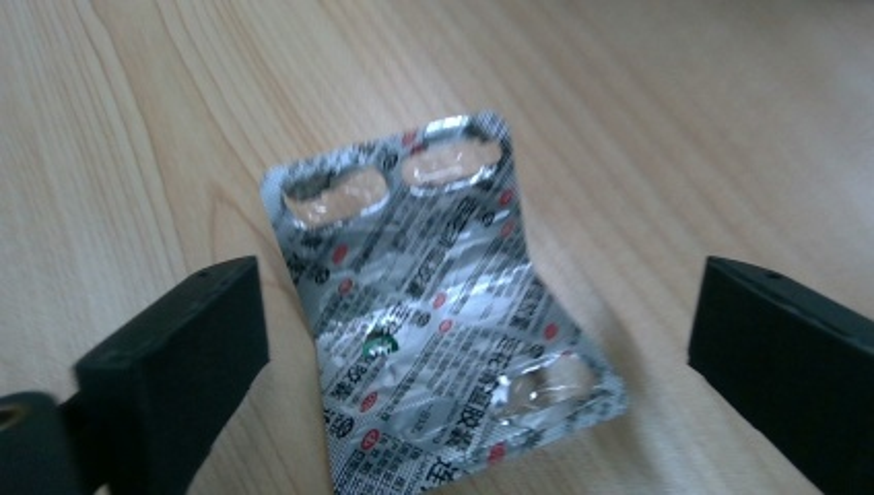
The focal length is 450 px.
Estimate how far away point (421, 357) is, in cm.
10.2
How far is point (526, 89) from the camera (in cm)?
14.2
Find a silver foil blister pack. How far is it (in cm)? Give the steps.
Location: (468, 376)
Opposite edges: (392, 138), (487, 464)
Size in the image = sqrt((487 - 392)^2 + (464 - 138)^2) = 340 px
Actual size: about 6.8 cm
Distance from the camera = focal length * actual size / size in the image = 450 * 6.8 / 340 = 9.0 cm
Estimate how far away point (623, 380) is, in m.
0.110
